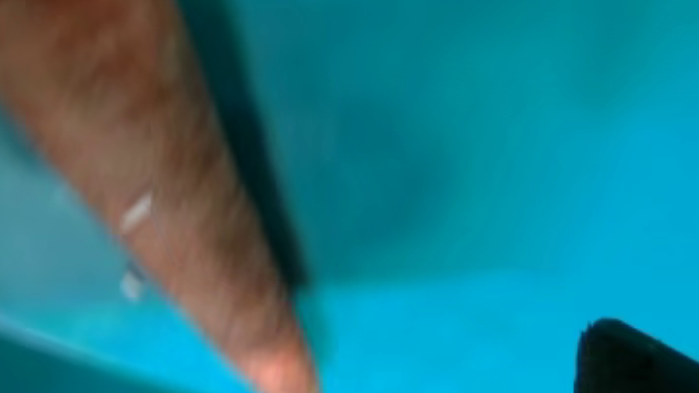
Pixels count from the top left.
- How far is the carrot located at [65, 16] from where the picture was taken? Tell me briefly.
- About 74 mm.
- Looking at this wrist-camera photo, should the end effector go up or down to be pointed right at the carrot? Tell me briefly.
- Up in the wrist-cam view.
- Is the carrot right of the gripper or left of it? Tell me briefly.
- left
